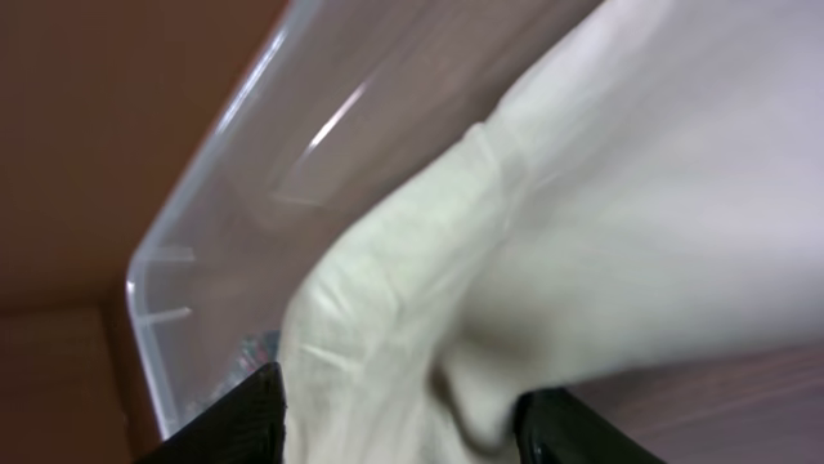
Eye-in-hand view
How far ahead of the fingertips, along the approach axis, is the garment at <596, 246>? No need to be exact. 4 inches
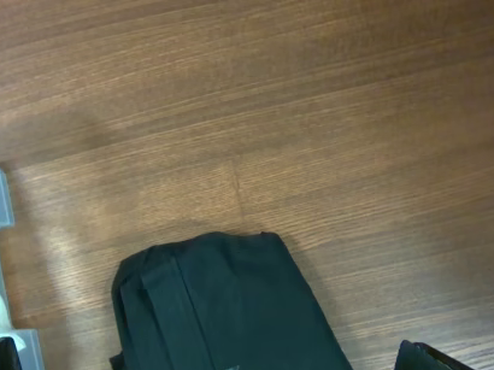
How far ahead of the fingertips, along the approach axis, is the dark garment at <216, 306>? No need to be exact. 7 inches
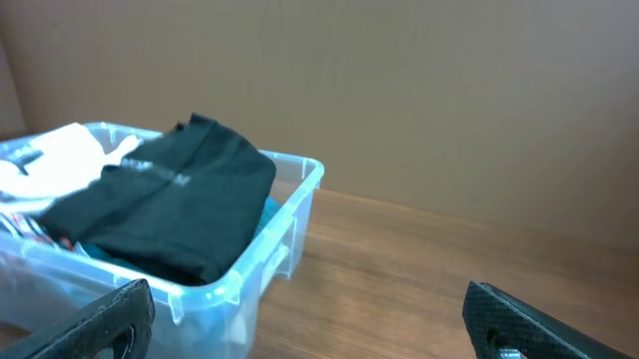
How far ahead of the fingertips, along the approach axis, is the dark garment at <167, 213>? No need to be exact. 7 inches
